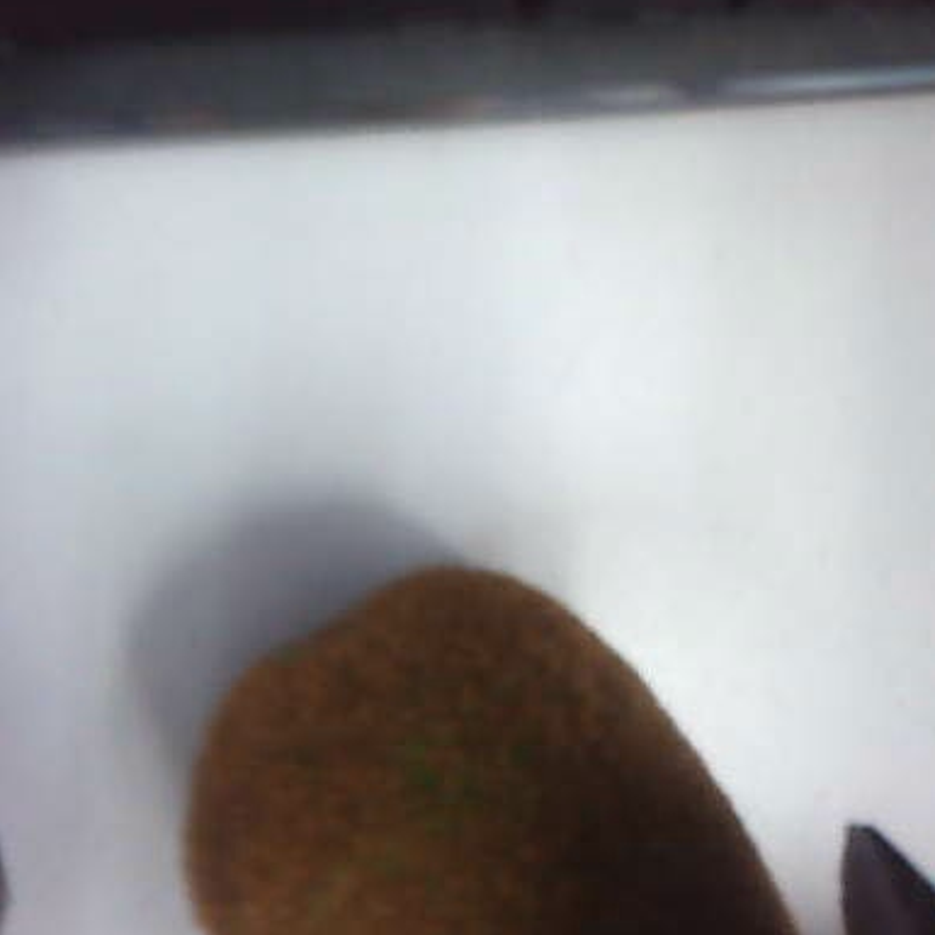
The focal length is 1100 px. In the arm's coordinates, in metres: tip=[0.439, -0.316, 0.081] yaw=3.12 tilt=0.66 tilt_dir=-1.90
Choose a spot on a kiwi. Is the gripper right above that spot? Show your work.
Kiwi: pixel (445, 790)
Spot straight below the gripper: (415, 840)
Error right in the image ≈ 0.003 m
Error up in the image ≈ 0.004 m
Image right, in the arm's axes = (cos(yaw), sin(yaw)) = (cos(3.12), sin(3.12)) = (-1.000, 0.022)
Image up, in the arm's axes = (-sin(yaw), cos(yaw)) = (-0.022, -1.000)
Move = error right * image right + error up * image up = 0.003 * (-1.000, 0.022) + 0.004 * (-0.022, -1.000) = (-0.003, -0.004) m
New position = tip + move = (0.439, -0.316) + (-0.003, -0.004) = (0.436, -0.320) m
Length of the move = sqrt((-0.003)^2 + (-0.004)^2) = 0.005 m
Lined up (within 0.02 m)? 0.005 < 0.02, so yes
